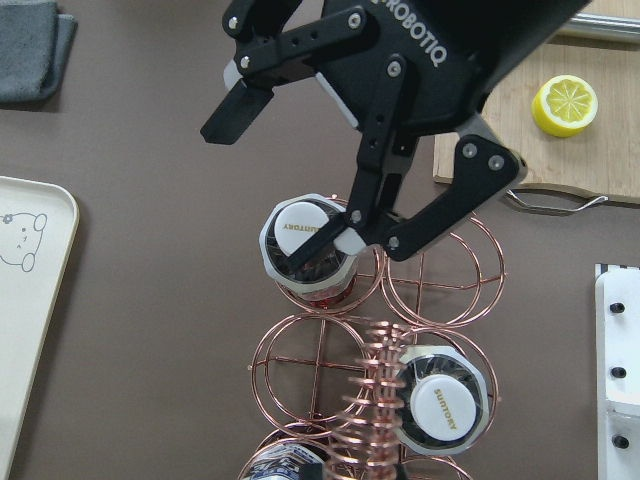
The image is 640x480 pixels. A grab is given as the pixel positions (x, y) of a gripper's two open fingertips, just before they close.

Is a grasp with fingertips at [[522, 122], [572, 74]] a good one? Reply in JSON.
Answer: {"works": true}

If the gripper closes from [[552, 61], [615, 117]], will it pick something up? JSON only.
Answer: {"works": false, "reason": "slips"}

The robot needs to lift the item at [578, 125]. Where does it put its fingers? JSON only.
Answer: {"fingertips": [[532, 83], [589, 136]]}

